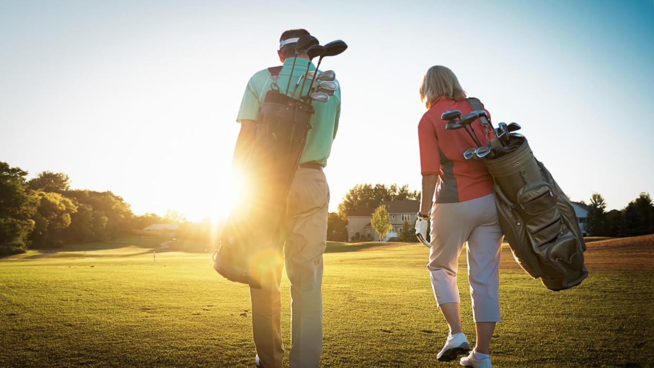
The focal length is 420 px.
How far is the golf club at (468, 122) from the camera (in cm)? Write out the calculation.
Edge pixels: (463, 115), (481, 145)
Real size ≈ 27.5 cm
Apparent size = √((481 - 463)² + (145 - 115)²) = 35 px
Depth = focal length · real size / apparent size = 420 · 27.5 / 35 = 330.0 cm
